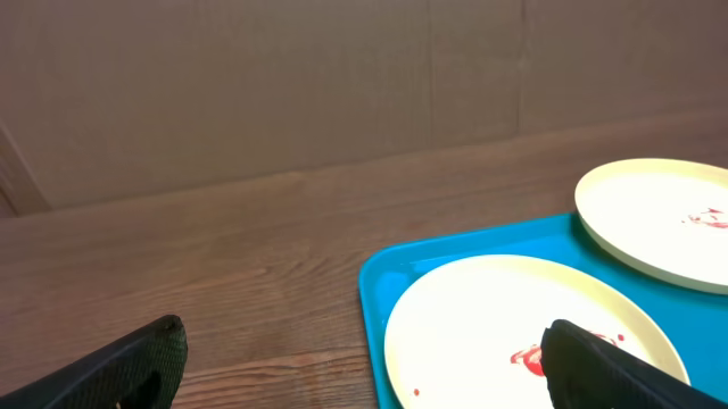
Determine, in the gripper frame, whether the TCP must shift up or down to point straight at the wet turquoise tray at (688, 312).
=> Down.
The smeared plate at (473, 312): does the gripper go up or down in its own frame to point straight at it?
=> Down.
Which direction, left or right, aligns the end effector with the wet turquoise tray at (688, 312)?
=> Right.
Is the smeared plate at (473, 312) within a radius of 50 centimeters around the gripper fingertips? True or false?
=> True.
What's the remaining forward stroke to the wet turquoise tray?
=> 14.3 centimeters.
